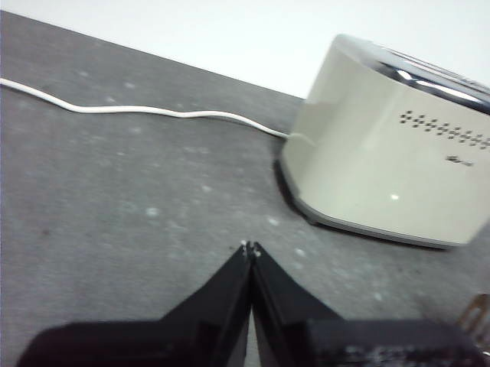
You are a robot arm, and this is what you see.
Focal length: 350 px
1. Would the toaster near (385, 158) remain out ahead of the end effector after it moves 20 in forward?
no
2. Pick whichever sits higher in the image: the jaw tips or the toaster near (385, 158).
The toaster near (385, 158)
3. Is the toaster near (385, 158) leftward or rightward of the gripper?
Right!
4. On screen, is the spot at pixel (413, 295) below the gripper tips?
Yes
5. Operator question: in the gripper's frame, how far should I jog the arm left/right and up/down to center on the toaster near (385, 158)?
Right 5.0 in / down 0.8 in
